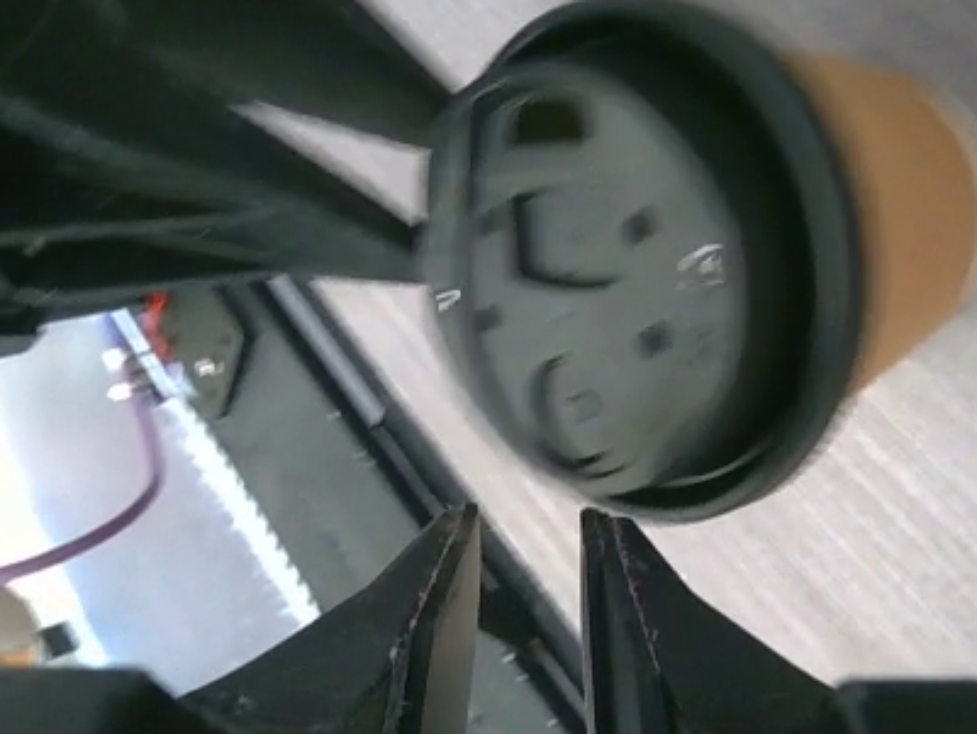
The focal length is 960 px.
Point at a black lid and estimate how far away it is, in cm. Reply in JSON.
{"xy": [634, 184], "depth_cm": 13.9}
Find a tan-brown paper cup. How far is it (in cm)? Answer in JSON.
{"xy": [922, 167], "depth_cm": 17.5}
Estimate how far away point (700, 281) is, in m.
0.134
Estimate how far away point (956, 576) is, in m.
0.231
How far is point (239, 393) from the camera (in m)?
0.472
